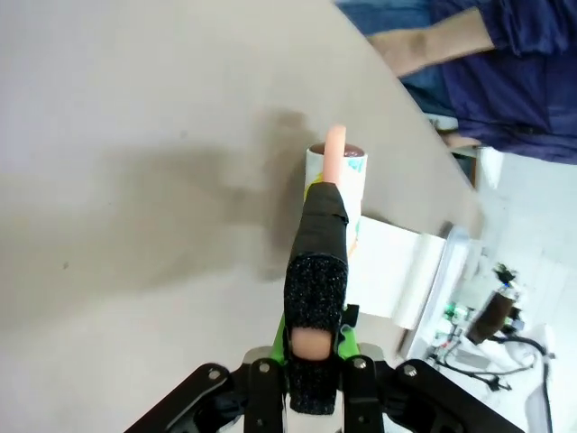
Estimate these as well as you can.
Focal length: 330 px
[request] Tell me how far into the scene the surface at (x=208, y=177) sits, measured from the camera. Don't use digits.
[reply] Twenty centimetres
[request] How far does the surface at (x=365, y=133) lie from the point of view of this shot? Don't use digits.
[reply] Thirty-one centimetres
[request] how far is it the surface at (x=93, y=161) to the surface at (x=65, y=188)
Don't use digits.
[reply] Two centimetres
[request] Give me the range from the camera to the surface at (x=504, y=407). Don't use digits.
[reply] Two hundred fifty-eight centimetres
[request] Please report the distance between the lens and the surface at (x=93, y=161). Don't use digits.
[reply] Fourteen centimetres
